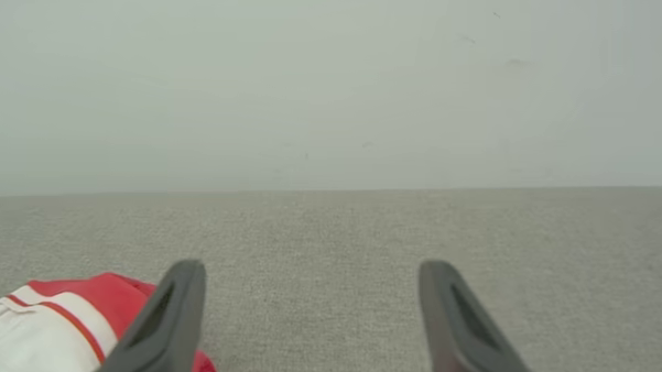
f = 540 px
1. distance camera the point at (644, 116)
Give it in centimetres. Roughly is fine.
About 61 centimetres
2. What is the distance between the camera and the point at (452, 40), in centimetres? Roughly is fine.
About 59 centimetres
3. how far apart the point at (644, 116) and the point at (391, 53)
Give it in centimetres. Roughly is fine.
About 29 centimetres
